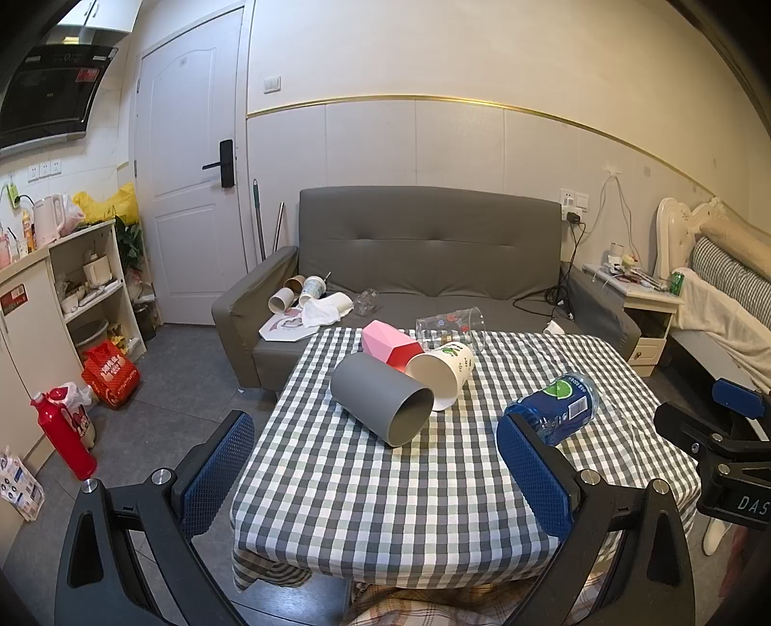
Width-wise, the gray cup at (381, 405) comes in at 7 cm.
Measured from the camera, the closer of the white leaf-print cup at (444, 373) and the gray cup at (381, 405) is the gray cup.
The estimate for the length of the gray cup at (381, 405) is 12 cm.
The pink faceted cup at (388, 345) and the white leaf-print cup at (444, 373) sit about 8 cm from each other.
